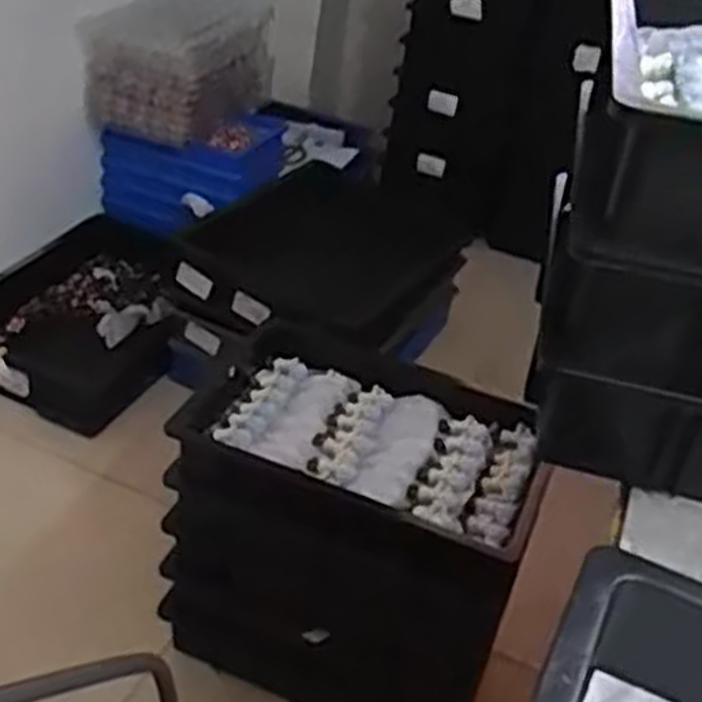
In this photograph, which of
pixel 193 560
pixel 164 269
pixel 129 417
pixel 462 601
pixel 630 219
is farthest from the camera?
pixel 164 269

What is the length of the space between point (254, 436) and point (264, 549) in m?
0.156

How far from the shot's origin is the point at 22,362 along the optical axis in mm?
2253

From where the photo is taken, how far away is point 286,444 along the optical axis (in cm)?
133.1

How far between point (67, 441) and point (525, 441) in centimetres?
104.9

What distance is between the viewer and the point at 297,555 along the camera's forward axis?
4.192 ft

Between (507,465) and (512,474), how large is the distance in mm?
22

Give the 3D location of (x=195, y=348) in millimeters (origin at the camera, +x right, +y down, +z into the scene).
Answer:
(-371, -4, 2267)

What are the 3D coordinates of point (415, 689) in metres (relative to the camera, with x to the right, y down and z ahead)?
(0.081, 0.438, 1.262)

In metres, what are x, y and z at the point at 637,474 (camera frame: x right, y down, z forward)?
(0.182, 0.080, 0.642)

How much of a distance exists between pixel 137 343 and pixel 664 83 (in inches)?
75.02

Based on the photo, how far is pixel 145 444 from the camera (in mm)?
1976

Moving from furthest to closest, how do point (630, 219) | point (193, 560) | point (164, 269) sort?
1. point (164, 269)
2. point (193, 560)
3. point (630, 219)

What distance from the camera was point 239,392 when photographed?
1.433 meters

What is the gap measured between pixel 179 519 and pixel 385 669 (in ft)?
1.152

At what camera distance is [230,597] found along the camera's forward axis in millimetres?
1357

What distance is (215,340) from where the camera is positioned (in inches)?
88.90

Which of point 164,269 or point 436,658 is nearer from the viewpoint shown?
point 436,658

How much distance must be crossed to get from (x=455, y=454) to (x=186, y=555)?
1.356 feet

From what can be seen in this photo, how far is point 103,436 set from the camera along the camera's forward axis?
2.045 meters

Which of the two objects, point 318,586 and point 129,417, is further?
point 129,417

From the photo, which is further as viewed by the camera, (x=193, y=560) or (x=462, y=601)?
(x=193, y=560)

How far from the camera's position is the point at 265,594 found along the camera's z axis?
1.315 meters
